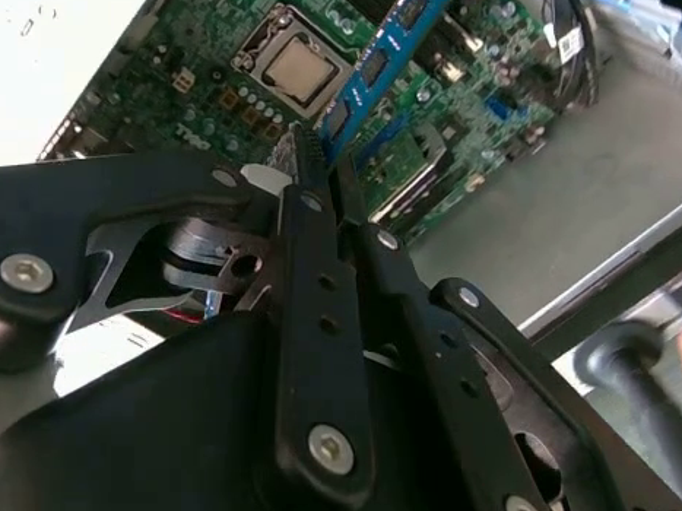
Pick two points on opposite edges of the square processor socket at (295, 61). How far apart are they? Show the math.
True size ≈ 4.6 cm
Endpoints: (272, 92), (316, 33)
Size in pixels = √((316 − 272)² + (92 − 33)²) = 74 px
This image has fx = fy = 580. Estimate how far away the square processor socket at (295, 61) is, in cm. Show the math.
Depth = focal length × true size ÷ size in pixels = 580 × 4.6 ÷ 74 = 36.1 cm
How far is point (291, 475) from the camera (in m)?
0.061
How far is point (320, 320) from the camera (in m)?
0.087
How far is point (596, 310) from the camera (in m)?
0.278
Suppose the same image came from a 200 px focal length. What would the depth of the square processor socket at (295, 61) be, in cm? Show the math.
Depth = focal length × true size ÷ size in pixels = 200 × 4.6 ÷ 74 = 12.4 cm
